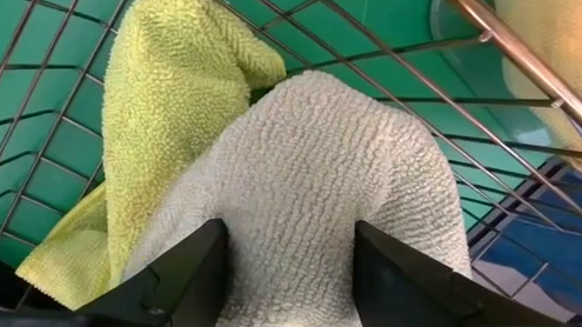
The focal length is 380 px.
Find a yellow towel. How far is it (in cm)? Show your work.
Position in the image: (191, 61)
Opposite edges: (18, 275), (229, 13)
Span in the image = √((229 - 18)² + (275 - 13)²) = 336 px
True span ≈ 15.7 cm
Depth = focal length · true span / span in the image = 380 · 15.7 / 336 = 17.8 cm
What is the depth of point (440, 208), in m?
0.11
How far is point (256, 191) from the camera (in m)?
0.10
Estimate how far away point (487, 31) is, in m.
0.09
